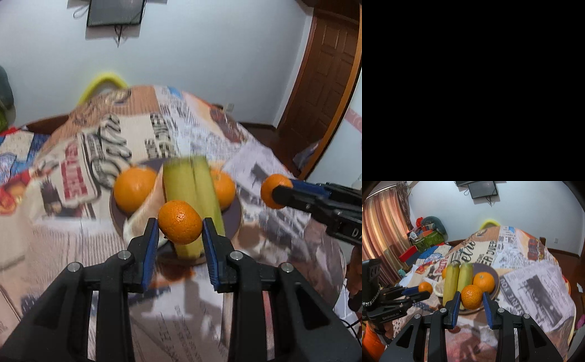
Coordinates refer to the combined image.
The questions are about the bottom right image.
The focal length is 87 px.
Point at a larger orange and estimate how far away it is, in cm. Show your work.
Pixel: (484, 282)
Edge pixels: (475, 274), (494, 289)
Size in the image = sqrt((494 - 475)^2 + (289 - 274)^2) = 24 px
Real size ≈ 6.0 cm
Distance from the camera = focal length * real size / size in the image = 87 * 6.0 / 24 = 21.8 cm
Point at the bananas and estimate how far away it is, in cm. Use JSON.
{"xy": [458, 281], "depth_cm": 20.8}
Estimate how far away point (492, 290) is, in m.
0.216
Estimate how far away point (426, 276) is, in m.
0.337
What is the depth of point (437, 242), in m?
1.530
